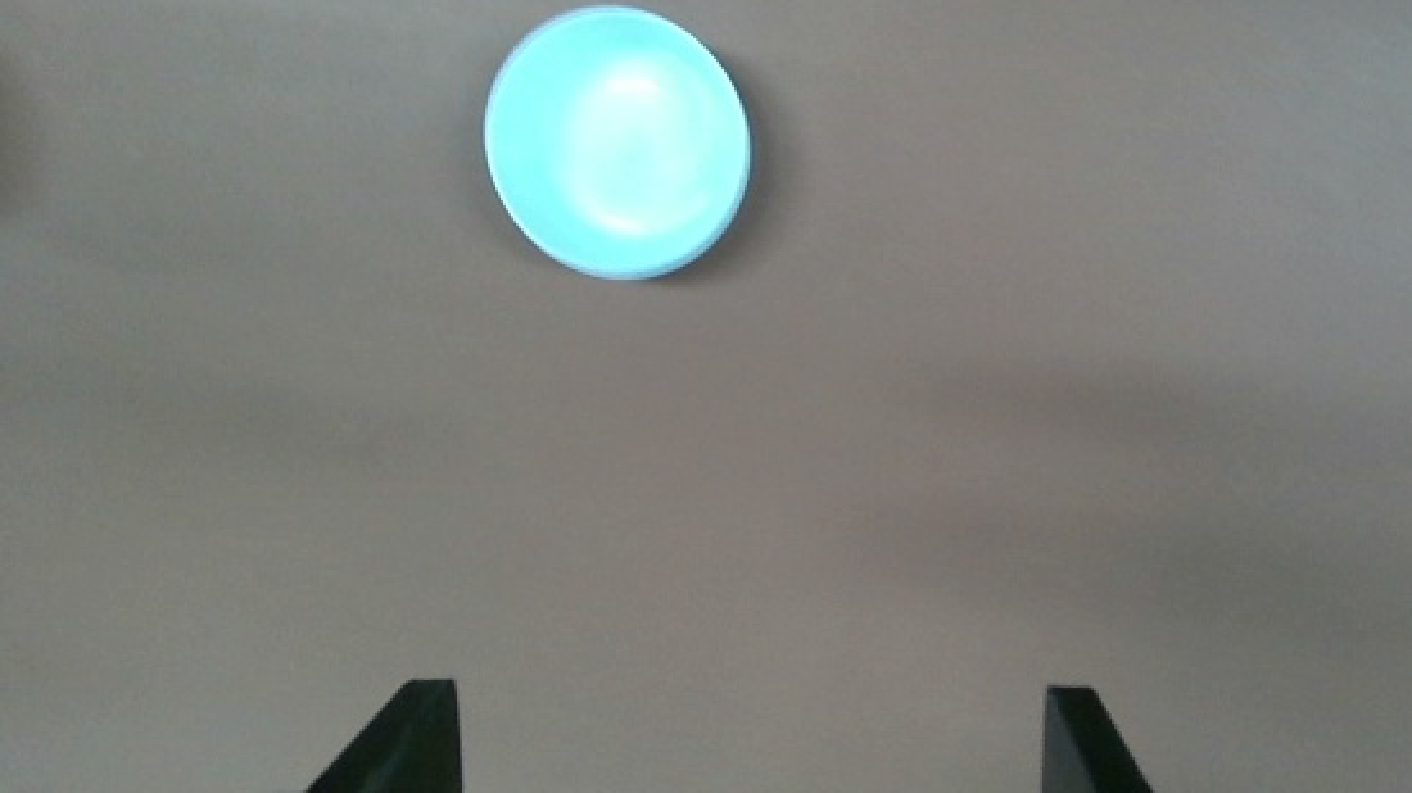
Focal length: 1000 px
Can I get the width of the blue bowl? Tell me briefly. It's about 12.1 centimetres across.
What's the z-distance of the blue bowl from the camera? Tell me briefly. 49.1 centimetres from the camera.
